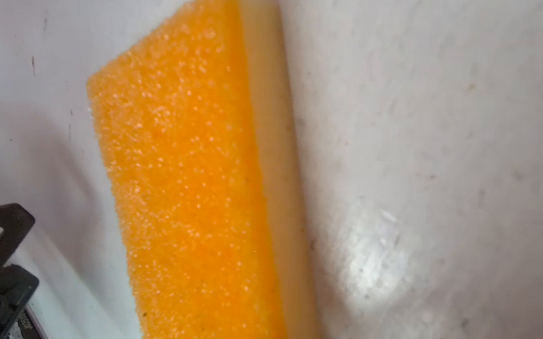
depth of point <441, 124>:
6.7 centimetres.
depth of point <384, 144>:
7.5 centimetres.
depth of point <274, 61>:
8.7 centimetres.
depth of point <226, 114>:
8.1 centimetres.
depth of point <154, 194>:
10.4 centimetres.
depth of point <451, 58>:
6.5 centimetres.
